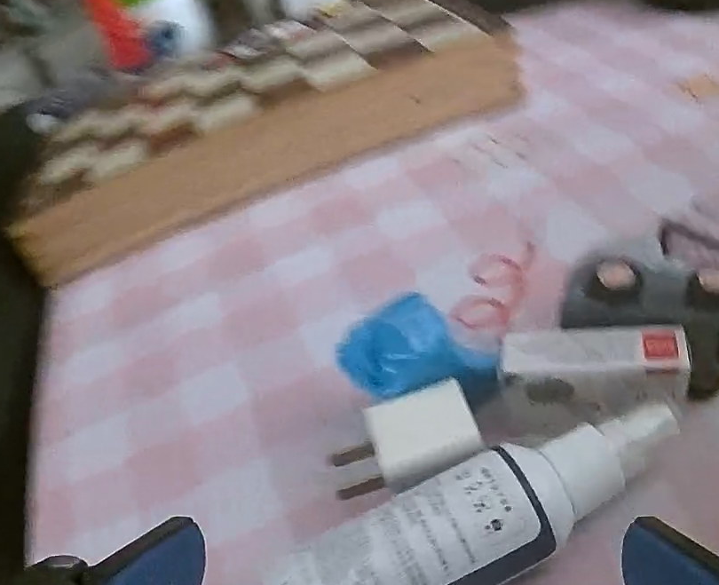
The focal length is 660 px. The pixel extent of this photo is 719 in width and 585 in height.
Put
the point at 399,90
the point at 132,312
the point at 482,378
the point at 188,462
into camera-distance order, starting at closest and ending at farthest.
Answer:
1. the point at 482,378
2. the point at 188,462
3. the point at 132,312
4. the point at 399,90

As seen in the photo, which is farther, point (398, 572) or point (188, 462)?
point (188, 462)

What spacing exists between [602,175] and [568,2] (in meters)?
0.264

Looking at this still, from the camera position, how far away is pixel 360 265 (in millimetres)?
281

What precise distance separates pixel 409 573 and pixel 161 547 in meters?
0.061

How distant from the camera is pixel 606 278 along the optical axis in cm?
17.9

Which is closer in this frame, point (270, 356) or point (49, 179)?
point (270, 356)

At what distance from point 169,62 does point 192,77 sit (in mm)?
57

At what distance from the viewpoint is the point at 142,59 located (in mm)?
440

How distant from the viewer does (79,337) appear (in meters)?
0.300

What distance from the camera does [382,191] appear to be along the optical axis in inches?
12.64

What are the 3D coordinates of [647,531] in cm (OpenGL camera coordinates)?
(5.8, -4.7, -11.8)

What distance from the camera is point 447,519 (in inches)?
5.89

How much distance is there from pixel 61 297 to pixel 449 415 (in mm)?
240

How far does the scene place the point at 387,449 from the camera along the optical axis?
0.178 meters

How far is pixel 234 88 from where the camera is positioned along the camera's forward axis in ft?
1.168

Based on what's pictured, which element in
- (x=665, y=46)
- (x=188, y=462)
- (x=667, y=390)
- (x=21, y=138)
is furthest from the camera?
(x=21, y=138)

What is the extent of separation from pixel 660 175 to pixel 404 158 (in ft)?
0.422

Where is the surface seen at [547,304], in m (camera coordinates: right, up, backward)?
(0.069, -0.004, -0.237)

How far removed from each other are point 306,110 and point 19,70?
0.375 m

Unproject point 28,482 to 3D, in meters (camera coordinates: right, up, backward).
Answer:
(-0.138, -0.074, -0.242)

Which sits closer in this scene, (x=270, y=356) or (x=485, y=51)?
(x=270, y=356)

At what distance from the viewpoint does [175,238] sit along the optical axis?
13.35 inches
